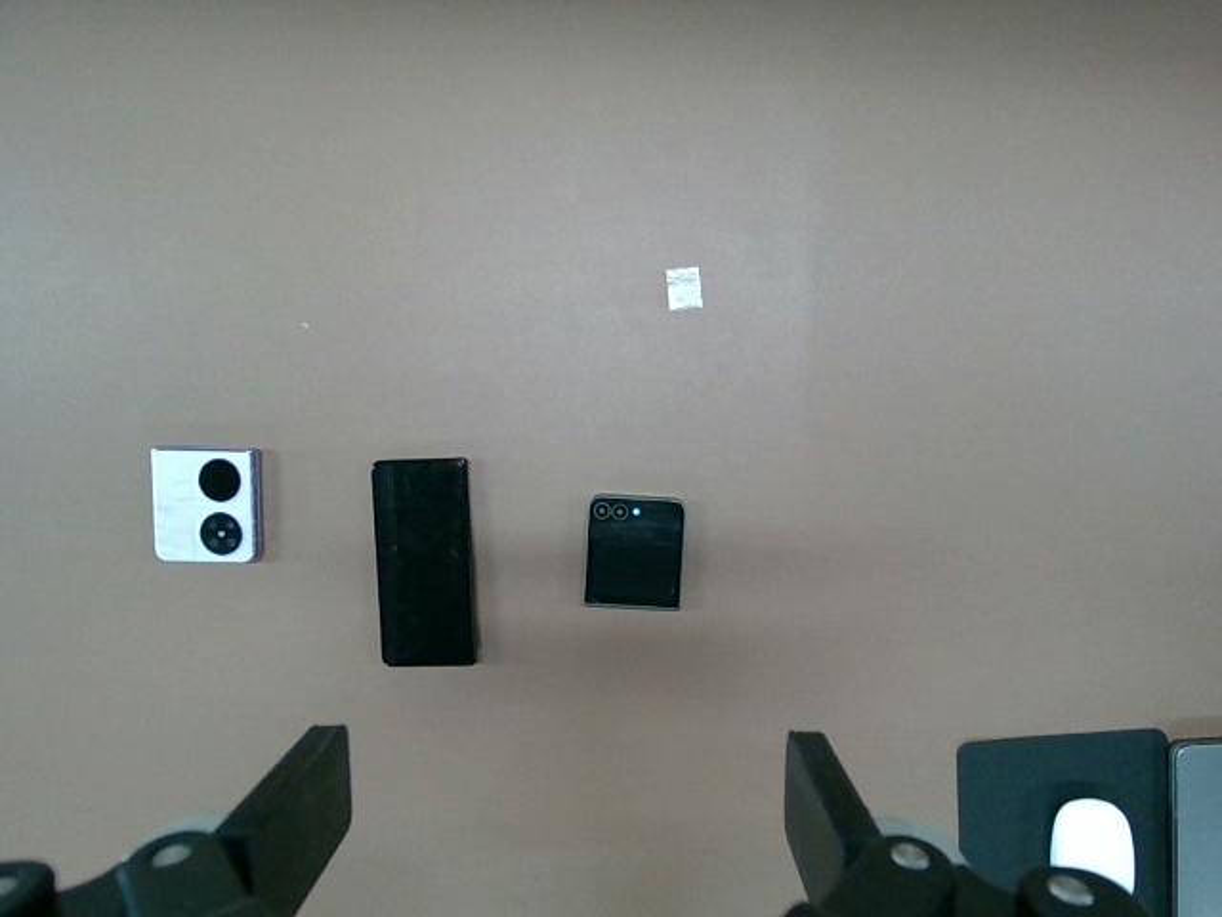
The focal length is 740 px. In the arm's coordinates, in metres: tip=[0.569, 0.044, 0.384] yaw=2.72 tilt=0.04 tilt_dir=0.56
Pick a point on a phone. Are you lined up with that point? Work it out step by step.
Phone: at (422, 495)
Spot straight below the gripper: (614, 487)
Error right in the picture ≈ -0.142 m
Error up in the picture ≈ -0.002 m
Picture right, in the arm's axes = (cos(yaw), sin(yaw)) = (cos(2.72), sin(2.72)) = (-0.912, 0.409)
Picture up, in the arm's axes = (-sin(yaw), cos(yaw)) = (-0.409, -0.912)
Move = error right × picture right + error up × picture up = -0.142 × (-0.912, 0.409) + (-0.002) × (-0.409, -0.912) = (0.130, -0.056) m
New position = tip + move = (0.569, 0.044) + (0.130, -0.056) = (0.699, -0.012) m
Length of the move = √(0.130² + (-0.056)²) = 0.142 m
Lined up (within 0.02 m)? 0.142 ≥ 0.02, so no
